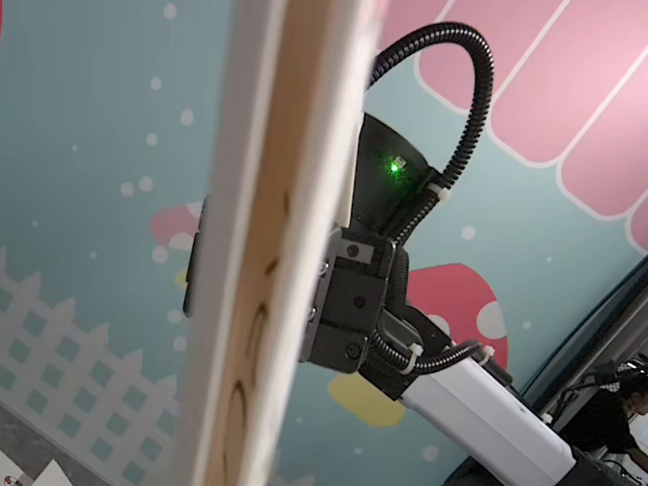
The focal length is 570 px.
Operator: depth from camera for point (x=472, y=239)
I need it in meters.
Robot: 0.780 m.
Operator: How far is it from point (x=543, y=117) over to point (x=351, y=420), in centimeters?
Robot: 41.5 cm.
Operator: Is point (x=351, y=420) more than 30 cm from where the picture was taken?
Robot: Yes.
